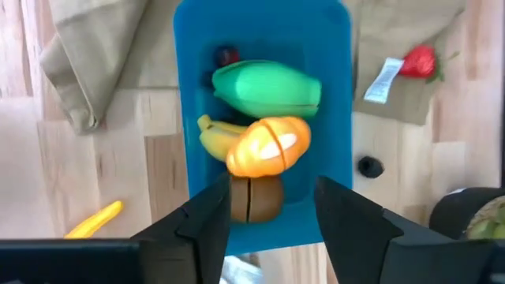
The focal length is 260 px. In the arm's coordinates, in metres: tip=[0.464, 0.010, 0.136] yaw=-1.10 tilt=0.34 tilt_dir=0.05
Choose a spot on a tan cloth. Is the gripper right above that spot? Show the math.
Tan cloth: pixel (109, 52)
Spot straight below the gripper: (251, 165)
Gap right in the image: about -0.116 m
Gap up in the image: about 0.093 m
Image right, in the arm's axes = (cos(yaw), sin(yaw)) = (cos(-1.10), sin(-1.10)) = (0.454, -0.891)
Image up, in the arm's axes = (-sin(yaw), cos(yaw)) = (0.891, 0.454)
Move = gap right * image right + gap up * image up = -0.116 * (0.454, -0.891) + 0.093 * (0.891, 0.454) = (0.030, 0.146) m
New position = tip + move = (0.464, 0.010) + (0.030, 0.146) = (0.494, 0.156) m
Length of the move = sqrt(0.030^2 + 0.146^2) = 0.149 m
Lined up (within 0.02 m)? 0.149 >= 0.02, so no
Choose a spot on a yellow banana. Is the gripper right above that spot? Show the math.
Yellow banana: pixel (88, 227)
Spot straight below the gripper: (251, 165)
Gap right in the image: about -0.137 m
Gap up in the image: about -0.058 m
Image right, in the arm's axes = (cos(yaw), sin(yaw)) = (cos(-1.10), sin(-1.10)) = (0.454, -0.891)
Image up, in the arm's axes = (-sin(yaw), cos(yaw)) = (0.891, 0.454)
Move = gap right * image right + gap up * image up = -0.137 * (0.454, -0.891) + (-0.058) * (0.891, 0.454) = (-0.114, 0.096) m
New position = tip + move = (0.464, 0.010) + (-0.114, 0.096) = (0.350, 0.106) m
Length of the move = sqrt((-0.114)^2 + 0.096^2) = 0.149 m
Lined up (within 0.02 m)? 0.149 >= 0.02, so no
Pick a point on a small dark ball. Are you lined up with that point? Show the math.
Small dark ball: pixel (371, 168)
Spot straight below the gripper: (251, 165)
Gap right in the image: about 0.129 m
Gap up in the image: about -0.011 m
Image right, in the arm's axes = (cos(yaw), sin(yaw)) = (cos(-1.10), sin(-1.10)) = (0.454, -0.891)
Image up, in the arm's axes = (-sin(yaw), cos(yaw)) = (0.891, 0.454)
Move = gap right * image right + gap up * image up = 0.129 * (0.454, -0.891) + (-0.011) * (0.891, 0.454) = (0.049, -0.120) m
New position = tip + move = (0.464, 0.010) + (0.049, -0.120) = (0.513, -0.110) m
Length of the move = sqrt(0.049^2 + (-0.120)^2) = 0.130 m
Lined up (within 0.02 m)? 0.130 >= 0.02, so no
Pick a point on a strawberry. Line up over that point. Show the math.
Strawberry: pixel (421, 64)
Spot straight below the gripper: (251, 165)
Gap right in the image: about 0.171 m
Gap up in the image: about 0.092 m
Image right, in the arm's axes = (cos(yaw), sin(yaw)) = (cos(-1.10), sin(-1.10)) = (0.454, -0.891)
Image up, in the arm's axes = (-sin(yaw), cos(yaw)) = (0.891, 0.454)
Move = gap right * image right + gap up * image up = 0.171 * (0.454, -0.891) + 0.092 * (0.891, 0.454) = (0.160, -0.111) m
New position = tip + move = (0.464, 0.010) + (0.160, -0.111) = (0.624, -0.101) m
Length of the move = sqrt(0.160^2 + (-0.111)^2) = 0.195 m
Lined up before moving (within 0.02 m)? 0.195 >= 0.02, so no
